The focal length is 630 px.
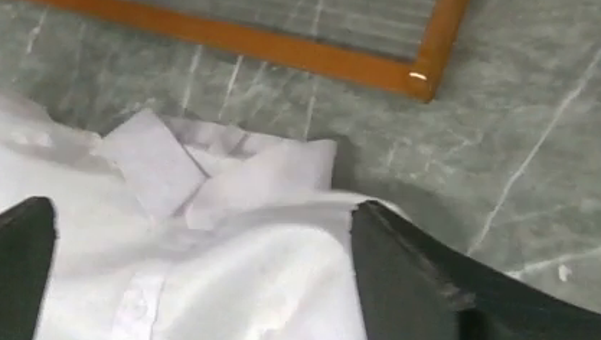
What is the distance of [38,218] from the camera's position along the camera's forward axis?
0.431 ft

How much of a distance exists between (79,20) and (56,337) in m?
0.284

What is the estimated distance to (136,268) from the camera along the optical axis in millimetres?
426

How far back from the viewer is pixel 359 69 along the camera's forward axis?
17.10 inches

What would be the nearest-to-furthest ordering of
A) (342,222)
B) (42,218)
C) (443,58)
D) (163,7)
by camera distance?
(42,218) → (342,222) → (443,58) → (163,7)

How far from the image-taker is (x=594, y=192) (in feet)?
1.294

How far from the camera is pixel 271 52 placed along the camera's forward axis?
459mm

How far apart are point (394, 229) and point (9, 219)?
74mm

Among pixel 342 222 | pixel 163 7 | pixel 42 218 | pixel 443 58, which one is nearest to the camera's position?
pixel 42 218

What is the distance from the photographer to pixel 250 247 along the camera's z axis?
0.393 meters

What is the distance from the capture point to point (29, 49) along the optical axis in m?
0.571

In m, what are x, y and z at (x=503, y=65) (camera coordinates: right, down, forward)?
(0.132, -0.069, 0.425)

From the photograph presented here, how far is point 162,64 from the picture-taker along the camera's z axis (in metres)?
0.516

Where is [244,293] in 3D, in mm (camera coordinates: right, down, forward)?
(-37, 79, 408)

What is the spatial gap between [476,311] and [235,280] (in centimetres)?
33.1

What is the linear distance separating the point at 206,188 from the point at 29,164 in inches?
5.34

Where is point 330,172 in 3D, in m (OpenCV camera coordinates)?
(0.019, 0.001, 0.428)

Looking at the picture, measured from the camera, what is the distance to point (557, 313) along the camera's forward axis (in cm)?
8.4

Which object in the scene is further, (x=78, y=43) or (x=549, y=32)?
(x=78, y=43)

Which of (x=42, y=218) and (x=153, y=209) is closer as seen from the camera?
(x=42, y=218)

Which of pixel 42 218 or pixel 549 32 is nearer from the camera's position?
pixel 42 218

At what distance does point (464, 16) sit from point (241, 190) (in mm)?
194

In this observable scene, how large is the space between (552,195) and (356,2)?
7.49 inches
